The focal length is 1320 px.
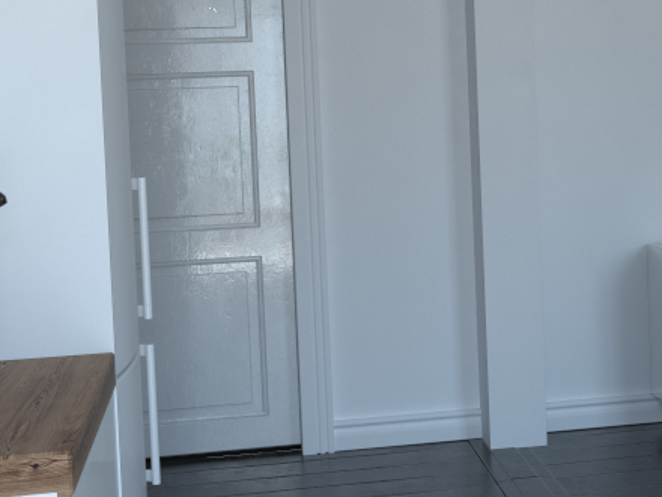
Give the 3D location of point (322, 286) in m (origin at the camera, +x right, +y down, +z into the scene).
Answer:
(-0.03, 0.15, 5.19)

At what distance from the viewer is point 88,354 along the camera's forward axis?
114 inches

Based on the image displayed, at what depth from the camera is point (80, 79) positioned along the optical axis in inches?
112

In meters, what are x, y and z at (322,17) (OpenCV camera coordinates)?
(-0.03, -0.89, 5.09)

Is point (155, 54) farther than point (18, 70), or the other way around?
point (155, 54)

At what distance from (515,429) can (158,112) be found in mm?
1830

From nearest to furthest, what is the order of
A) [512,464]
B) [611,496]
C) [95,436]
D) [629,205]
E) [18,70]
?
[95,436], [18,70], [611,496], [512,464], [629,205]

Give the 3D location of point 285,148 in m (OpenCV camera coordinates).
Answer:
(-0.18, -0.39, 5.20)

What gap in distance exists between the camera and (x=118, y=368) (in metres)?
2.97

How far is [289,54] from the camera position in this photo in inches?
200

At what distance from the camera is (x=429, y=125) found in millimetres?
5175

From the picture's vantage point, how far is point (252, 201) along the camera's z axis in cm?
522

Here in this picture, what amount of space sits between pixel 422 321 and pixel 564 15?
4.39 ft

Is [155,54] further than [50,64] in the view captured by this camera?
Yes

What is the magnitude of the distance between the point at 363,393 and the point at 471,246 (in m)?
0.71

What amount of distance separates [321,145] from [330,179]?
14 centimetres

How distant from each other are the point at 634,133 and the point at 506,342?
1.00 metres

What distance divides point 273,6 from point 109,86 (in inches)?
90.0

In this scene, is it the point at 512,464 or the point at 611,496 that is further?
the point at 512,464

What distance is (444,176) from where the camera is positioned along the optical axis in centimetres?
520

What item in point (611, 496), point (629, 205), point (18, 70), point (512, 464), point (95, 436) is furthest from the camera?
point (629, 205)

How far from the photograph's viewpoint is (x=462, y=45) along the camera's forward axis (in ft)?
16.9

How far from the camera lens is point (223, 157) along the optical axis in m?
5.18
